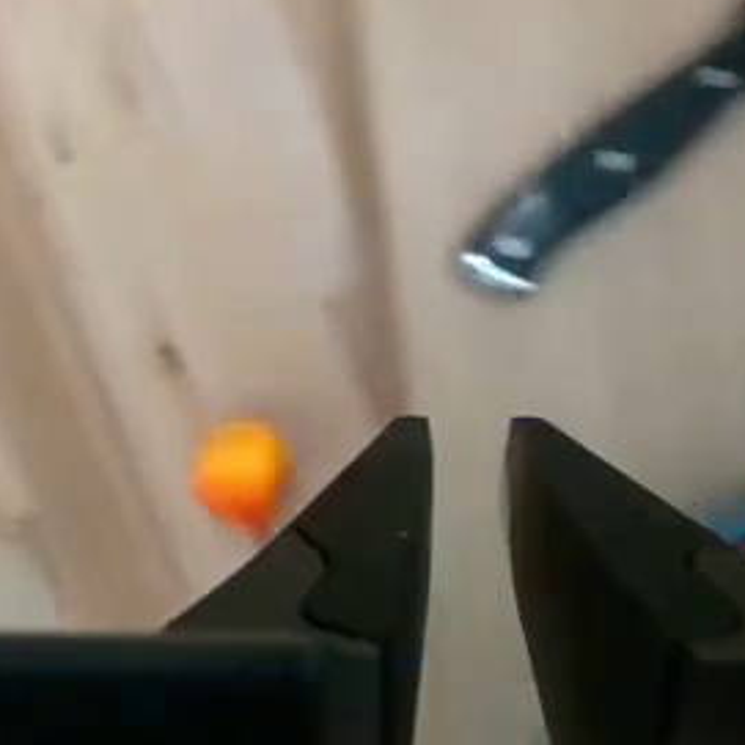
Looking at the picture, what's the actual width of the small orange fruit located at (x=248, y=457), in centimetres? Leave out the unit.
2.6
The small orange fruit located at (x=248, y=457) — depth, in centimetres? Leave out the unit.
26.6
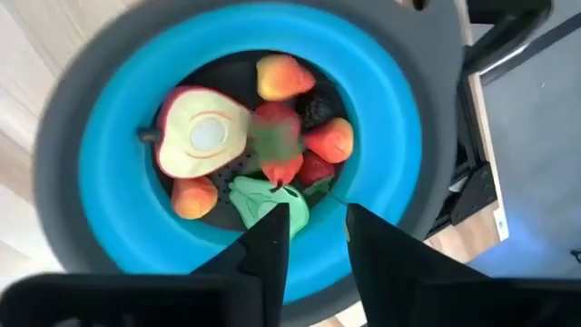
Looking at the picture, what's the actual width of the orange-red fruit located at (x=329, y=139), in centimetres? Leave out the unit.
2.9
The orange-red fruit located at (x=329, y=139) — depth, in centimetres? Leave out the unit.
20.1
